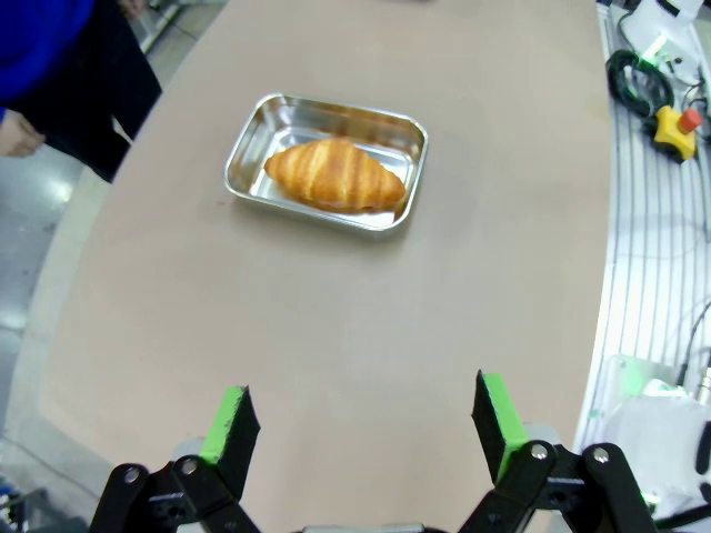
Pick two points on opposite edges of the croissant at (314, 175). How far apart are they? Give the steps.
Real span ~ 12.9 cm
Edges: (270, 175), (396, 175)
Apparent span = 396 - 270 = 126 px
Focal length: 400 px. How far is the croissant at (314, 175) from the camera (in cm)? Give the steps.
Depth = focal length * real span / apparent span = 400 * 12.9 / 126 = 41.0 cm
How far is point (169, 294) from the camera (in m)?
0.40
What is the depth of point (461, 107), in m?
0.45
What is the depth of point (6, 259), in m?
1.46
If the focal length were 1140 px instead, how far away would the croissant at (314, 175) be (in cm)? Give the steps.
Depth = focal length * real span / apparent span = 1140 * 12.9 / 126 = 116.7 cm
